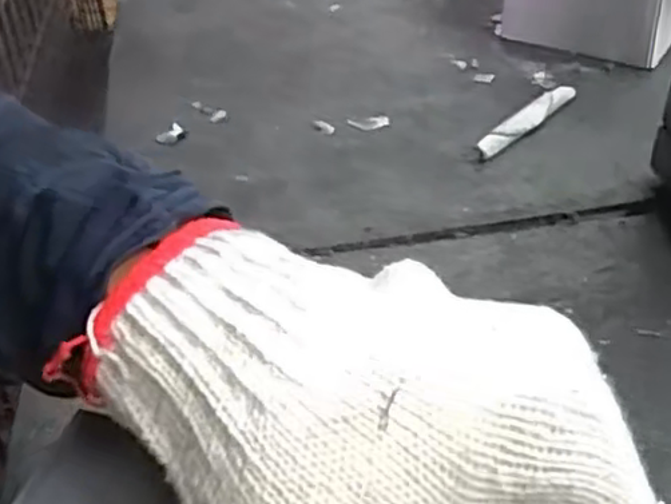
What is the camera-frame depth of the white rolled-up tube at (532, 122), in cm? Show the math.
Opposite edges: (478, 153), (573, 87)
Physical size parallel to the image plane: about 8.1 cm
Size in pixels = sqrt((573 - 478)^2 + (153 - 87)^2) = 116 px
Focal length: about 840 px
Distance = focal length * physical size / size in pixels = 840 * 8.1 / 116 = 58.7 cm
